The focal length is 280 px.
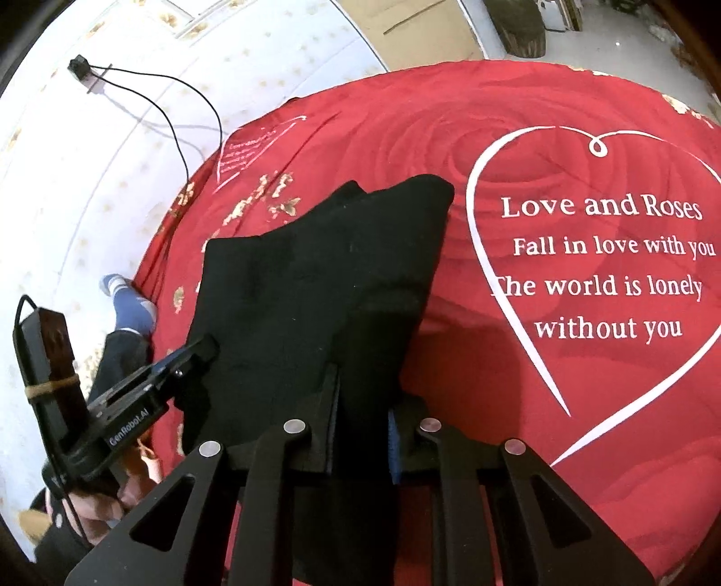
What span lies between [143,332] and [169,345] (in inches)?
5.32

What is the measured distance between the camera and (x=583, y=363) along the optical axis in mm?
93

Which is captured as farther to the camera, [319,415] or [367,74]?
[367,74]

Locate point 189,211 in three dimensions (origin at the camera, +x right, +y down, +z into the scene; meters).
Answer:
(-0.360, -0.195, 0.489)

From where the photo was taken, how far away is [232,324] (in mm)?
192

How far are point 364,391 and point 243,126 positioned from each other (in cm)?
64.7

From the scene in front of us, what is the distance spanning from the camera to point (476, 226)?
0.15 m

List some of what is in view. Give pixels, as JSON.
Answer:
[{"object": "white heart", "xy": [600, 289]}, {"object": "wall cable", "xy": [174, 133]}]

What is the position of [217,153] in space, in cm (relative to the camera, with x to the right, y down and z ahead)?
(-31.5, -33.4, 49.6)

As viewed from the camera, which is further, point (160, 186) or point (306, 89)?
point (306, 89)

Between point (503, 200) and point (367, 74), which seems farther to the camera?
point (367, 74)

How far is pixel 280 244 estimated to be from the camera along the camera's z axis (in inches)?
7.95

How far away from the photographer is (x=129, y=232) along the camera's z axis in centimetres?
45.0

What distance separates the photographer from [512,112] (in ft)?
0.51

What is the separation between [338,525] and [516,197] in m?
0.20

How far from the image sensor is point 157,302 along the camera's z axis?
0.45 m

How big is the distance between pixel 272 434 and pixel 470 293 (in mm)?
116

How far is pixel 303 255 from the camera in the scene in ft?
0.61
